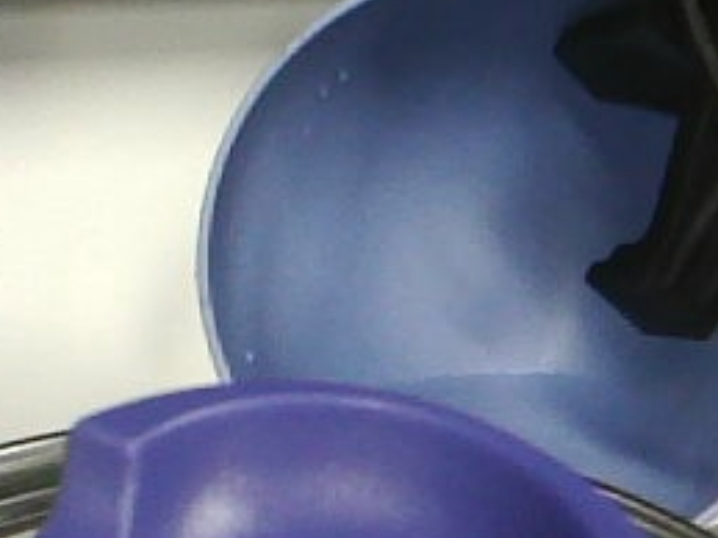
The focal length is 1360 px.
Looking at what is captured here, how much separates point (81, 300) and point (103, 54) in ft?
0.30

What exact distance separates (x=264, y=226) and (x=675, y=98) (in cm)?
10.2

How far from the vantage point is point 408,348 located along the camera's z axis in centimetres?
35.7

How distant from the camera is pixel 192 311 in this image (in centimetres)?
53.1

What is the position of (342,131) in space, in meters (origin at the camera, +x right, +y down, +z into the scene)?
(-0.004, -0.034, 0.343)

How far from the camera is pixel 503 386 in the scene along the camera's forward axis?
0.35 meters

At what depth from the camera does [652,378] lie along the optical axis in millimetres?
338

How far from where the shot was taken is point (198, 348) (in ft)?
1.76

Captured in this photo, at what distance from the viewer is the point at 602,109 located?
34.5 cm

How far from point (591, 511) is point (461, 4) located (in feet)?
0.76

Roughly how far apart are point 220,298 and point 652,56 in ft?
0.37

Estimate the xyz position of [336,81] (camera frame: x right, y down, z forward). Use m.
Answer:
(-0.006, -0.046, 0.335)

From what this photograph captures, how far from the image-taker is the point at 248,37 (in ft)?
1.69

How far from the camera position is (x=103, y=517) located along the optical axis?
0.11m

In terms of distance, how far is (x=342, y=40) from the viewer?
1.071 feet

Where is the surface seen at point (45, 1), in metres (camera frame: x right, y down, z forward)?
(-0.109, -0.093, 0.473)
